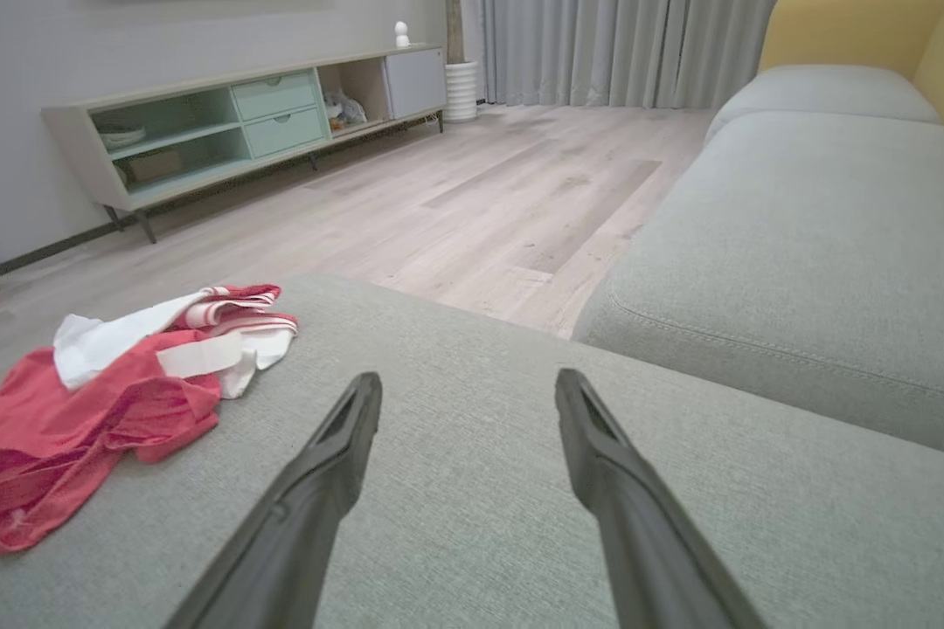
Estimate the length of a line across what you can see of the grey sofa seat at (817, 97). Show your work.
Actual span: about 60.1 cm
Endpoints: (724, 105), (917, 90)
Apparent span = sqrt((917 - 724)^2 + (105 - 90)^2) = 194 px
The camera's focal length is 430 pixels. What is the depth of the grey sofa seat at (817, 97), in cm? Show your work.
Distance from the camera = focal length * actual span / apparent span = 430 * 60.1 / 194 = 133.2 cm
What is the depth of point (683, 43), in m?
2.686
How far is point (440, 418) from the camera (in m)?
0.284
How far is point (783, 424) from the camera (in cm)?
27.3
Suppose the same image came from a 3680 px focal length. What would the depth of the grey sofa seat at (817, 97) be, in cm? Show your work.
Distance from the camera = focal length * actual span / apparent span = 3680 * 60.1 / 194 = 1140.0 cm
